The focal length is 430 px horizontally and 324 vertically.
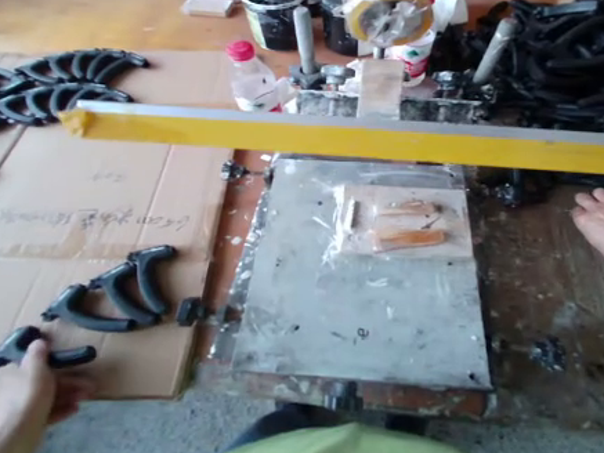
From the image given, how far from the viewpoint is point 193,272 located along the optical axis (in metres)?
0.587

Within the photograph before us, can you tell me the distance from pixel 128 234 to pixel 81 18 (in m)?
0.698

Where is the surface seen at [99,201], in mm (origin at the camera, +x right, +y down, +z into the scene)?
(-281, -54, 639)

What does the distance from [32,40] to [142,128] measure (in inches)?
37.78

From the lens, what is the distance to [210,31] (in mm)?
803

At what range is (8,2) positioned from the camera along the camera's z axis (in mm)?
894

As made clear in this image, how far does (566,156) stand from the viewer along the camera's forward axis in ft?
0.439

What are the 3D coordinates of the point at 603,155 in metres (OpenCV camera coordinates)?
(0.100, -0.031, 0.132)

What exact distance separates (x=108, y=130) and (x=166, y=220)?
18.73 inches

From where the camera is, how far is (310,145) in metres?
0.145

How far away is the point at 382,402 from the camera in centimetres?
52.9

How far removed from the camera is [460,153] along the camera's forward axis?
5.41 inches

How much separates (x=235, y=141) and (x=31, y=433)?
1.468 ft

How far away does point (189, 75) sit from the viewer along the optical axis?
71.7 cm

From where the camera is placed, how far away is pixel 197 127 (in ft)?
0.488

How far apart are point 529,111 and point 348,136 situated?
619 mm

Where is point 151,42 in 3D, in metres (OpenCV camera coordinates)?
(-0.312, -0.495, 0.804)
